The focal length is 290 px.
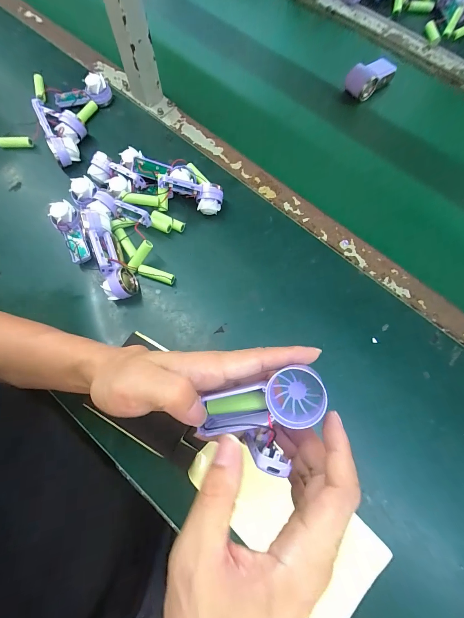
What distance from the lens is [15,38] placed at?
0.584m

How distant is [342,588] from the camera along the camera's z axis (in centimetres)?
30.3

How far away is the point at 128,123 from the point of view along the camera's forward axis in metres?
0.521

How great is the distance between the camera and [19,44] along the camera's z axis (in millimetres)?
589

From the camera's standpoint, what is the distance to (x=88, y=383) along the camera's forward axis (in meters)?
0.236

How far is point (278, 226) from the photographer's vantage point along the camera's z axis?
0.433 m

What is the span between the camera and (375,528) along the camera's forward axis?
325 mm

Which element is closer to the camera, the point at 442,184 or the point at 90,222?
the point at 90,222

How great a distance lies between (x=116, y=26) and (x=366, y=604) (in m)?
0.792

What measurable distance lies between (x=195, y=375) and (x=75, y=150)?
45.9 centimetres

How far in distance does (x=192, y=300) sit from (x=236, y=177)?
0.218 meters

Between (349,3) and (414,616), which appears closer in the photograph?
(414,616)

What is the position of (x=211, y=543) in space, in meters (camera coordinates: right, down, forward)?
(-0.010, 0.118, 0.144)

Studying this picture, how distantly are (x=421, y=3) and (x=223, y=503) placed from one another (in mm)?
906

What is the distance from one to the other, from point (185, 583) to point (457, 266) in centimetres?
52.4

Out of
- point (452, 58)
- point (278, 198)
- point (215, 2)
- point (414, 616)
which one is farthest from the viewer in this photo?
point (215, 2)

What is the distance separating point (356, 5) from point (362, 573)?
3.056ft

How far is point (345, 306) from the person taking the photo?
39.8 centimetres

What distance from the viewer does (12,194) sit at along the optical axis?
1.545ft

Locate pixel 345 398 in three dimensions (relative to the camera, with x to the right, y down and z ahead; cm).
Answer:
(14.7, 11.6, 37.0)

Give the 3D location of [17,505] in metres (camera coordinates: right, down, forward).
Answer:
(-0.178, 0.164, 0.239)

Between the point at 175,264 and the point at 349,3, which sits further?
the point at 349,3

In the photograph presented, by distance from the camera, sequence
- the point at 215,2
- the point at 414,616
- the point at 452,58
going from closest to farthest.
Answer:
the point at 414,616 < the point at 452,58 < the point at 215,2
